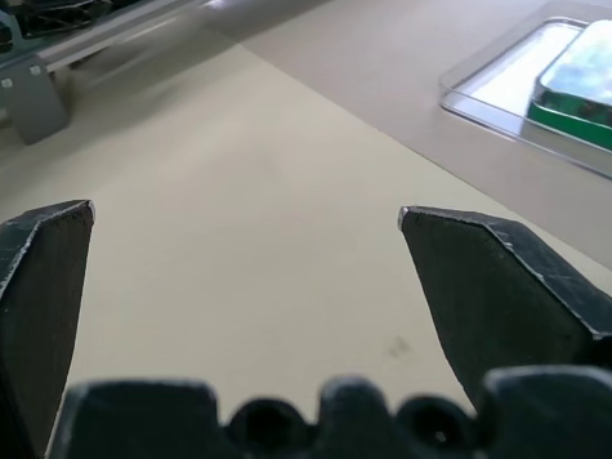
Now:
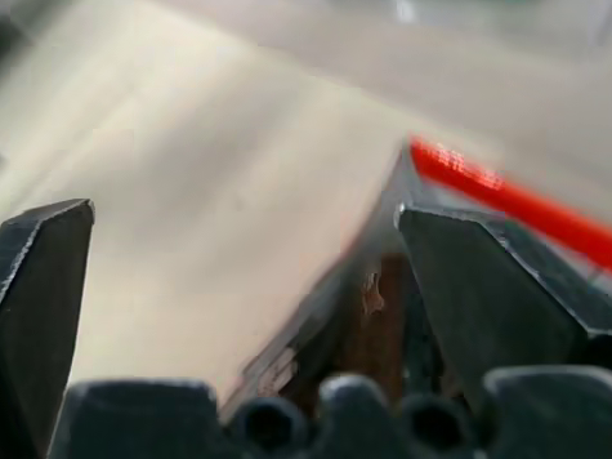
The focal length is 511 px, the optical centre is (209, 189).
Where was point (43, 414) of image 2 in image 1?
on the gripper
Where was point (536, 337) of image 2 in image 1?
on the gripper
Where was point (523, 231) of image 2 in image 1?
on the gripper
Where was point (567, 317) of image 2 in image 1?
on the gripper
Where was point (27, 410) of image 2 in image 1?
on the gripper
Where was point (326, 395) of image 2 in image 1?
on the gripper
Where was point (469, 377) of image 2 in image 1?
on the gripper
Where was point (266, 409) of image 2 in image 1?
on the gripper
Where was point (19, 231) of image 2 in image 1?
on the gripper
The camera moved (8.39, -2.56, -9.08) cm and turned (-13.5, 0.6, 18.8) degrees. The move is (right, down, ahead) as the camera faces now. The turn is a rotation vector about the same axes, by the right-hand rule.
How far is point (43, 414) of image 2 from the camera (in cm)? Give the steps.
Same point in image 1: it moves with the camera, so can't triangulate
Depth by eye ≈ 6.8 cm
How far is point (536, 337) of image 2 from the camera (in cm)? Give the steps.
Same point in image 1: it moves with the camera, so can't triangulate
Depth by eye ≈ 6.4 cm
